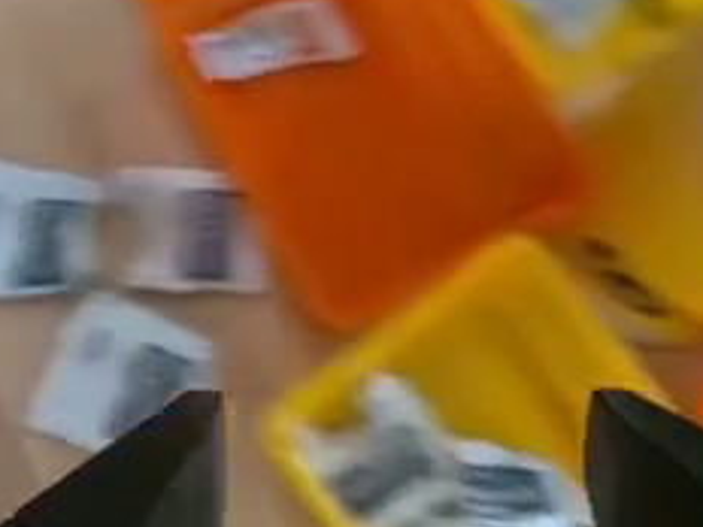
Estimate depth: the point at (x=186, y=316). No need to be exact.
Maybe 35cm.

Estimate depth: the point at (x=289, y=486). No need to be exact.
Maybe 35cm.

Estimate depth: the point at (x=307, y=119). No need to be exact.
Maybe 39cm.

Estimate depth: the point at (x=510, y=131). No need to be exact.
Maybe 37cm.

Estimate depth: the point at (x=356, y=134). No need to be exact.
Maybe 39cm.

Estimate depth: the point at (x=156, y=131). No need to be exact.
Maybe 37cm.

